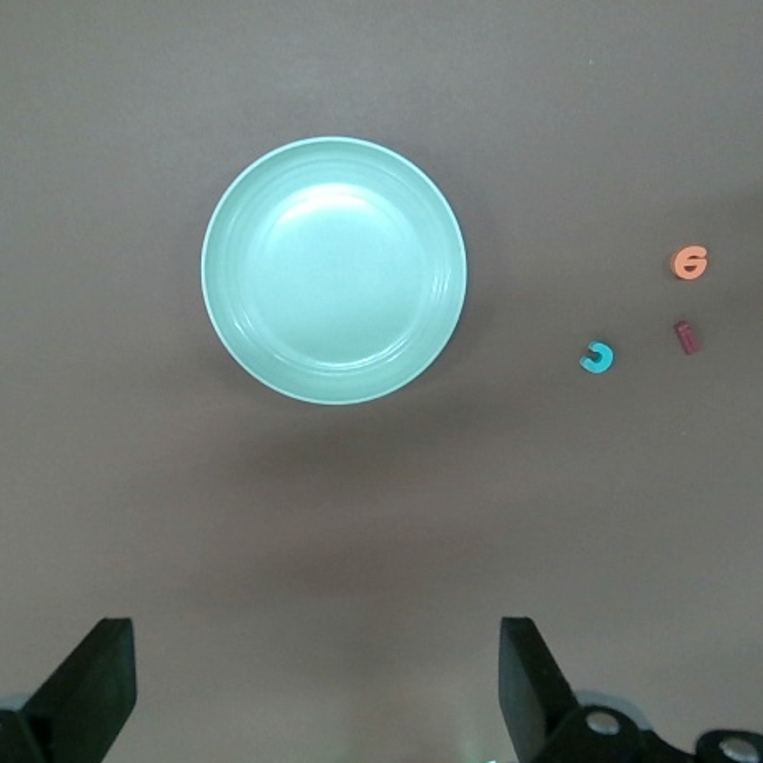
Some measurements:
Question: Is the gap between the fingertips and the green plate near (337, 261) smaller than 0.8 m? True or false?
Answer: true

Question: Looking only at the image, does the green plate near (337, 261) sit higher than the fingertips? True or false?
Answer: true

